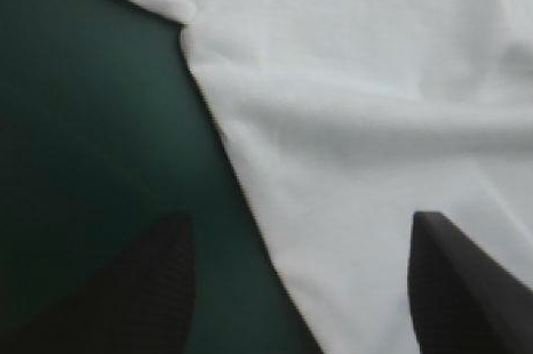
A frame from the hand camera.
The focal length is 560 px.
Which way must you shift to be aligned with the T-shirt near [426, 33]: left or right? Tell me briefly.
Looks like right.

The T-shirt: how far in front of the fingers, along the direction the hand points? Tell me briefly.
About 104 millimeters.

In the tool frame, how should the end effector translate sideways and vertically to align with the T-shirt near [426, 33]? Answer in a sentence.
You'd move 46 millimeters to the right and 22 millimeters up.

